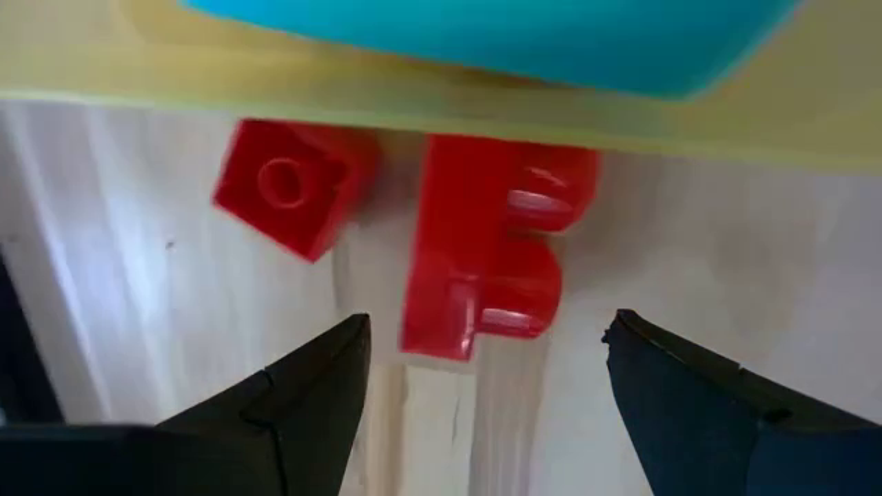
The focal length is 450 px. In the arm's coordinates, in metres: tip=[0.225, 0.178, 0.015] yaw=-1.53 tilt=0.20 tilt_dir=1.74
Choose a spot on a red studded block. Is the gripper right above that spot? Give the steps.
Red studded block: at (481, 262)
Going straight down, the gripper lands at: (486, 329)
Gap right in the picture: about -0.001 m
Gap up in the picture: about 0.019 m
Picture right, in the arm's axes = (cos(yaw), sin(yaw)) = (cos(-1.53), sin(-1.53)) = (0.041, -0.999)
Picture up, in the arm's axes = (-sin(yaw), cos(yaw)) = (0.999, 0.041)
Move = gap right * picture right + gap up * picture up = -0.001 * (0.041, -0.999) + 0.019 * (0.999, 0.041) = (0.019, 0.002) m
Target = tip + move = (0.225, 0.178) + (0.019, 0.002) = (0.244, 0.180) m
Distance to move = sqrt(0.019^2 + 0.002^2) = 0.019 m
Lined up (within 0.02 m)? 0.019 < 0.02, so yes
